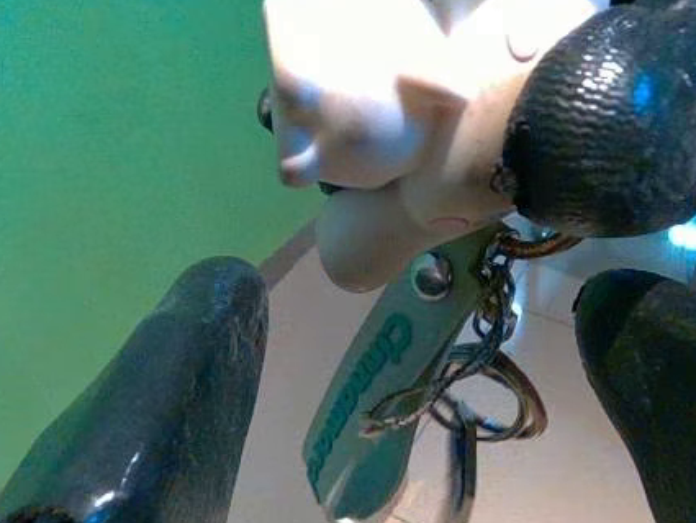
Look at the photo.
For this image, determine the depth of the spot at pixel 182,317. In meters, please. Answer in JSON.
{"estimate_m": 0.080}
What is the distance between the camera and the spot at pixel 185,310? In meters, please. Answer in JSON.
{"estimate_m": 0.082}
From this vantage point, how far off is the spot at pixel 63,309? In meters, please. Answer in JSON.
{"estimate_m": 0.353}
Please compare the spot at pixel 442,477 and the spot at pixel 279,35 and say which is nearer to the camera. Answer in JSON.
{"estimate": "spot at pixel 279,35"}
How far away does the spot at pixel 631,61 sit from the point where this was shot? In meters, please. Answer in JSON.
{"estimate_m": 0.066}
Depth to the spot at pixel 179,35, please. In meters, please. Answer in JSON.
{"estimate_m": 0.365}
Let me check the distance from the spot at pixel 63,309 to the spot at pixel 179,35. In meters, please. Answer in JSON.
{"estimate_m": 0.159}
